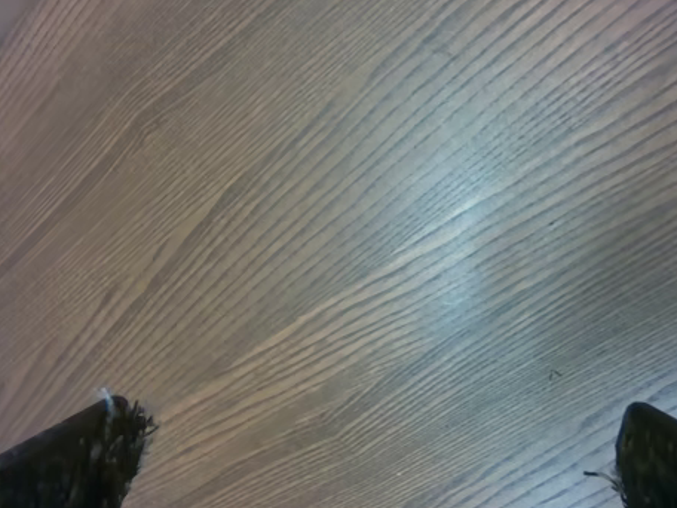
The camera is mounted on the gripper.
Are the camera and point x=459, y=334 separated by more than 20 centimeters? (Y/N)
Y
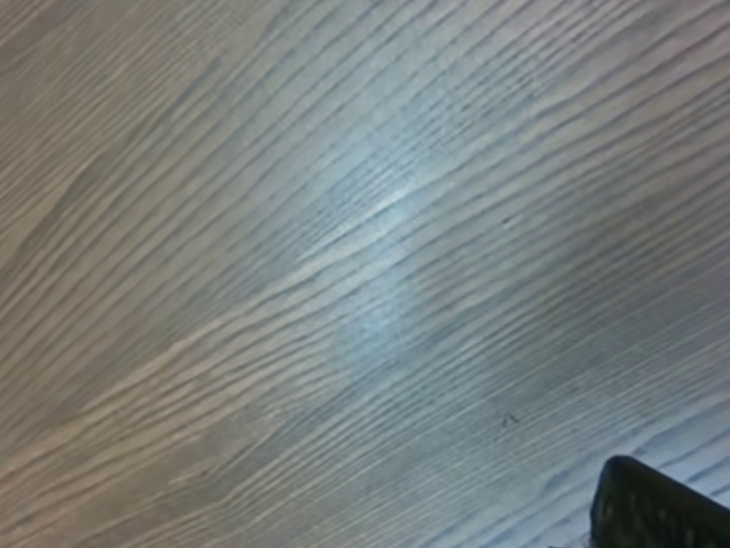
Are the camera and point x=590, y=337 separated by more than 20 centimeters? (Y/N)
Y
